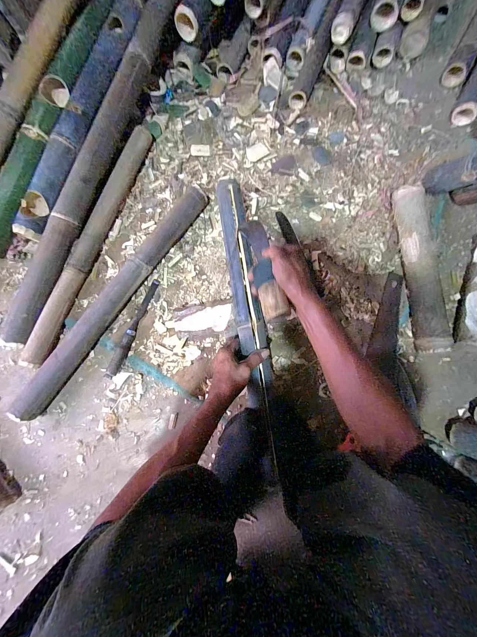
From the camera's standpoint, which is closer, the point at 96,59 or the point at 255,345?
the point at 255,345

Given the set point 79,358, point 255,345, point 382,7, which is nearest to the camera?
point 255,345

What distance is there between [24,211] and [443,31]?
129.3 cm

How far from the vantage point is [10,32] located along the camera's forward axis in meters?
0.567

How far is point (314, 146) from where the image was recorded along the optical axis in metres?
0.697

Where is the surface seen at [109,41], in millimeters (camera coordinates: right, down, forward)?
(-314, -673, 598)

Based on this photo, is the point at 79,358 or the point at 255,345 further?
the point at 79,358

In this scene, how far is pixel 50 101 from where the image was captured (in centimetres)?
57.6

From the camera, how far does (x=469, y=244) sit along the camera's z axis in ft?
2.119

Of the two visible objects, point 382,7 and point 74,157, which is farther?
point 382,7

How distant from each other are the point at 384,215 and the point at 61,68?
866 millimetres

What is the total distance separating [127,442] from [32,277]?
436 millimetres

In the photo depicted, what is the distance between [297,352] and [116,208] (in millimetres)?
597

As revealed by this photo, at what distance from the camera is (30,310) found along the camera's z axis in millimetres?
568

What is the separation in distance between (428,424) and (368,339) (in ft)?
0.730

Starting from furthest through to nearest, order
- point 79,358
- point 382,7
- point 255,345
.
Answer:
point 382,7 > point 79,358 > point 255,345

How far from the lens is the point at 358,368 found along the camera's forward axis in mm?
353

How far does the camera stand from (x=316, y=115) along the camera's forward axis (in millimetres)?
703

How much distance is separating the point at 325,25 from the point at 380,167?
1.418 feet

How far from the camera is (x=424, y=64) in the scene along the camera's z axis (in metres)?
0.752

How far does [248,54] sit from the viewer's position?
2.393 feet

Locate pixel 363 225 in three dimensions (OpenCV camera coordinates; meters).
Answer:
(0.329, -0.245, 0.658)

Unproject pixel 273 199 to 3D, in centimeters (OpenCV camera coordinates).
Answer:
(9.5, -32.0, 66.7)
